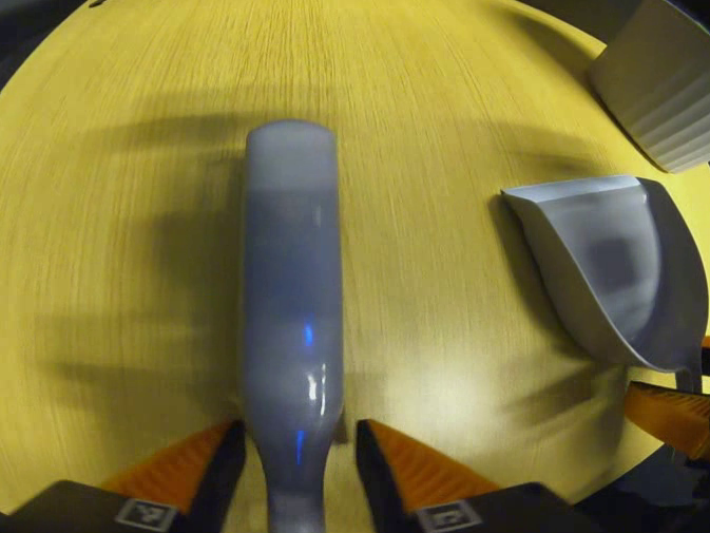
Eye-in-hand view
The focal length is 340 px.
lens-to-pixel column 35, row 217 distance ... 133mm
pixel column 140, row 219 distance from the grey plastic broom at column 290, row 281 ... 103mm
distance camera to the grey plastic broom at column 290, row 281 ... 110mm
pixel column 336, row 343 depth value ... 113mm
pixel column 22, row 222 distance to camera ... 130mm
